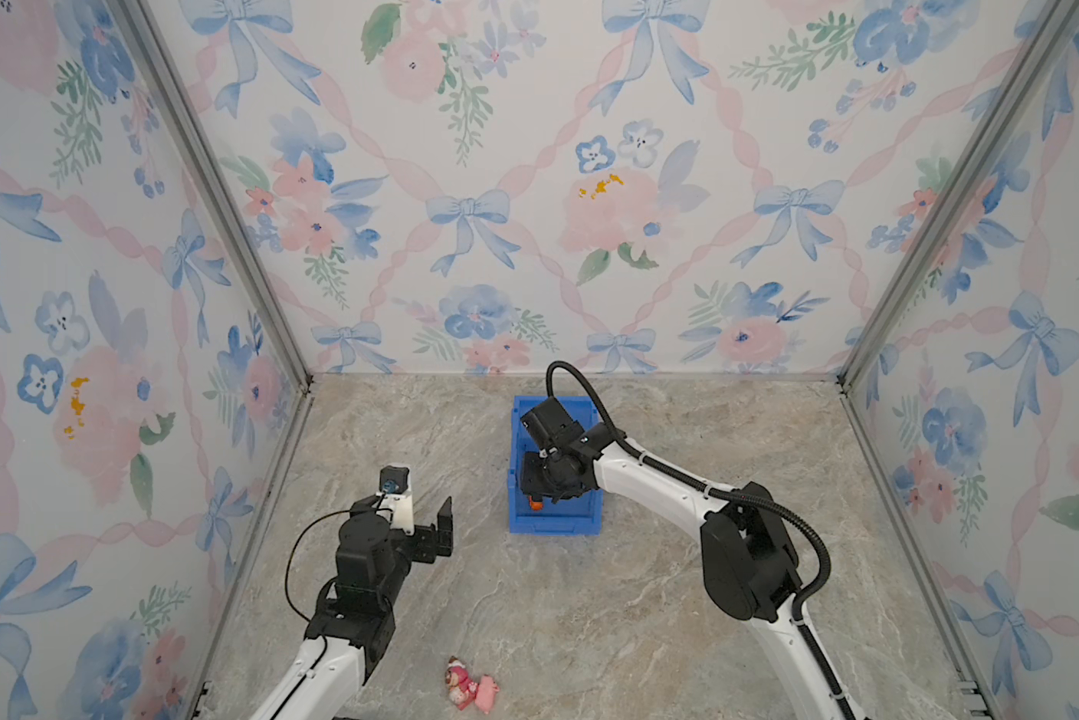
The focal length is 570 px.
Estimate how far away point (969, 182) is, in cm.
89.1
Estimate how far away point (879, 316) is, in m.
1.110
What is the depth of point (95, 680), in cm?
69.1
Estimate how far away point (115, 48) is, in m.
0.726
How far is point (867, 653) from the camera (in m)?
0.865
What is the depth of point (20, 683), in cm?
58.3
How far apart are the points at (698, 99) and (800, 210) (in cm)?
27.2
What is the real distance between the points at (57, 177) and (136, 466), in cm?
34.8
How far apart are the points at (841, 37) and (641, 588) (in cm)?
84.3
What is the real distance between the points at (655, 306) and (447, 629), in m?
0.708
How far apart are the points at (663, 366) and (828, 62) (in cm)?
59.8
